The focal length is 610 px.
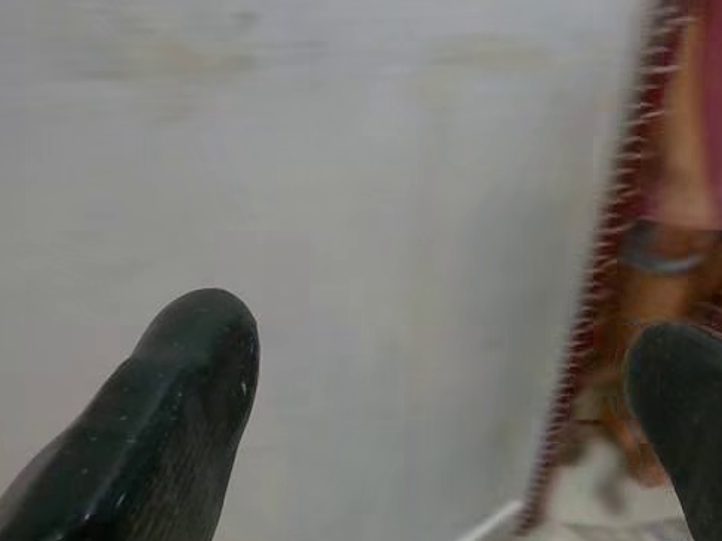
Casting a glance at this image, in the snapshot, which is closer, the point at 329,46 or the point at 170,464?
the point at 170,464

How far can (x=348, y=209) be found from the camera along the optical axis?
0.47 metres

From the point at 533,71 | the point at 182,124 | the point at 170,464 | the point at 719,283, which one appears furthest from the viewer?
the point at 719,283

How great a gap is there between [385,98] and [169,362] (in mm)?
392

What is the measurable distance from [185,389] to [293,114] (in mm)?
353

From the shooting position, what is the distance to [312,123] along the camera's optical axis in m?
0.42

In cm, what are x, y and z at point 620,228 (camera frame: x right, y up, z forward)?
(33.3, 5.4, 75.6)

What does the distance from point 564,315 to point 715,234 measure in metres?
0.23

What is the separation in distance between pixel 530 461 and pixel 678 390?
0.85m

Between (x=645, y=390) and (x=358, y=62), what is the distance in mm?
363

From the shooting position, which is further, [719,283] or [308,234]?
[719,283]

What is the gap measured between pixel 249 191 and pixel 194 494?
1.147 feet

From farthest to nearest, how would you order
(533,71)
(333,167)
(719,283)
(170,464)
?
1. (719,283)
2. (533,71)
3. (333,167)
4. (170,464)

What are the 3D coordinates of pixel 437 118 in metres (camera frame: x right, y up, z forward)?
(0.060, 0.119, 0.480)

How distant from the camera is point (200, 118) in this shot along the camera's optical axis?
37.1 cm

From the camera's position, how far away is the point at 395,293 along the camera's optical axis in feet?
1.77

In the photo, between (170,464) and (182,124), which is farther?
(182,124)

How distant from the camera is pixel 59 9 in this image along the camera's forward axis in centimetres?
30.7

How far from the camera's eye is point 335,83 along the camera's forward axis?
413 millimetres

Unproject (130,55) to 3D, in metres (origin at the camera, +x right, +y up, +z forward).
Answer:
(-0.120, 0.113, 0.334)

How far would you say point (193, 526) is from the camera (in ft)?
0.24

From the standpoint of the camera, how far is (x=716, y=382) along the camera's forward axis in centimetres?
7.6

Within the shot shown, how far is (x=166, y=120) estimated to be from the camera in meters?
0.36
